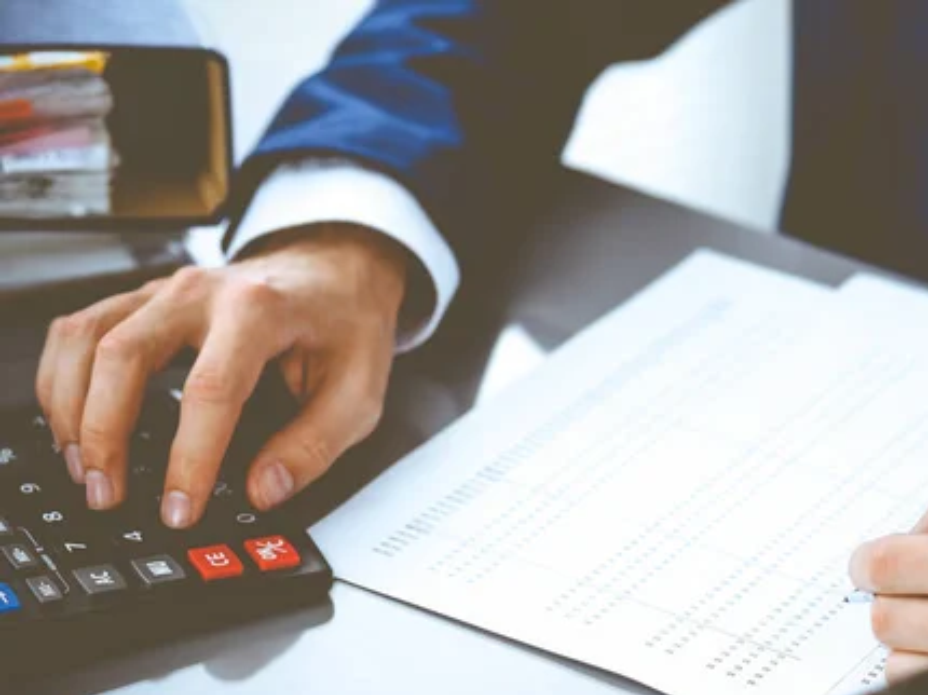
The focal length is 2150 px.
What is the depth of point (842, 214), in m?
1.213
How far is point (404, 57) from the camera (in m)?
1.042
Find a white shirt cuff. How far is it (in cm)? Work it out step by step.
Position in the image: (355, 208)
Endpoints: (266, 178), (458, 277)
Size in pixels = √((458 − 266)² + (277 − 178)²) = 216 px
Physical size ≈ 9.6 cm
Depth = focal length × physical size / size in pixels = 2150 × 9.6 / 216 = 95.6 cm
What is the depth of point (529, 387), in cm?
90.5
